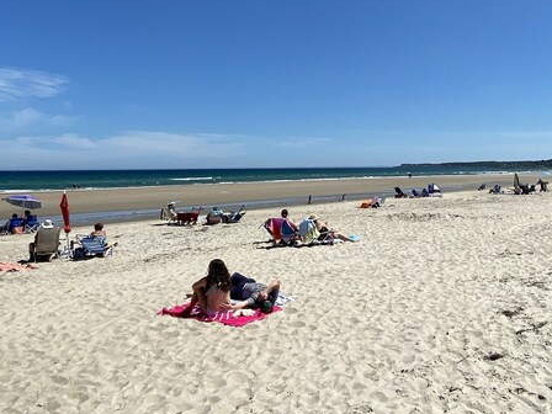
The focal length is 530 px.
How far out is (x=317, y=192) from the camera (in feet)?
173

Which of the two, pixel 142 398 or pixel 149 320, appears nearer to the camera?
pixel 142 398

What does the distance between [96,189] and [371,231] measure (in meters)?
48.0

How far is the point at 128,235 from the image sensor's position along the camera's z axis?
73.7 ft

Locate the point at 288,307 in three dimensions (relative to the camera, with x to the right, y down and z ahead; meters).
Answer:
(0.31, 1.68, 9.69)

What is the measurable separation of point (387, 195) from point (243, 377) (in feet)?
126

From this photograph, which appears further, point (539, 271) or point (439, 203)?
point (439, 203)

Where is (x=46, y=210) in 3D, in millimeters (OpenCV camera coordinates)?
(-15230, -201, 39017)

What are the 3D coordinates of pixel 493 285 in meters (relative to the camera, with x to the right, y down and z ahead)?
(4.37, 1.53, 10.37)

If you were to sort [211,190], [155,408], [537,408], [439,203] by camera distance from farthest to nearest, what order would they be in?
[211,190]
[439,203]
[155,408]
[537,408]

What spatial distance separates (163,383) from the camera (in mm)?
7000

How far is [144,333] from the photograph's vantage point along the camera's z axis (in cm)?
862

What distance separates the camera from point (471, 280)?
1097 cm

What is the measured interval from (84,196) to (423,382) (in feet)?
157

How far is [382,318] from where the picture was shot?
882 centimetres

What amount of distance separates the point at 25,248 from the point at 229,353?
1492 centimetres

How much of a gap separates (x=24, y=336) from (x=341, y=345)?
15.3 ft

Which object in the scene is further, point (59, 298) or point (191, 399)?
point (59, 298)

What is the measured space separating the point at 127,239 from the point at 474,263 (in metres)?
13.4

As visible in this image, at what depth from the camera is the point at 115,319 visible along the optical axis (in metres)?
9.31

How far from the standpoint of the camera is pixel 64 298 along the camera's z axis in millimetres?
11059

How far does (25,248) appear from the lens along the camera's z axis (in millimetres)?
20364

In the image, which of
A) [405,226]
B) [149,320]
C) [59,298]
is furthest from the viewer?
[405,226]
